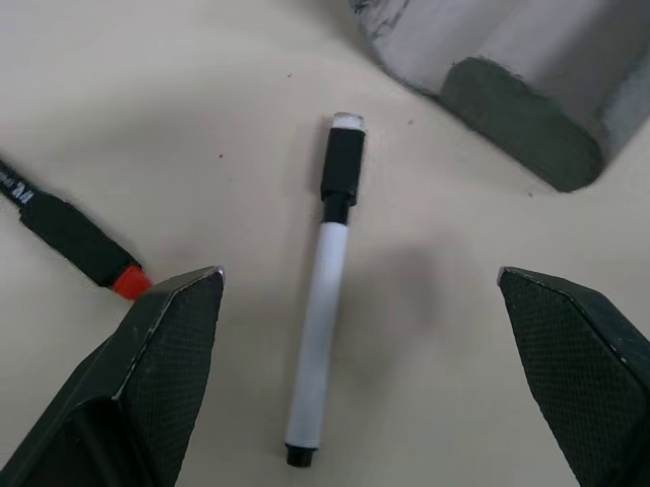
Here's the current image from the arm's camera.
- the point at (83,265) observed depth: 12.7 cm
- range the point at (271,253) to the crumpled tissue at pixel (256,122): not visible
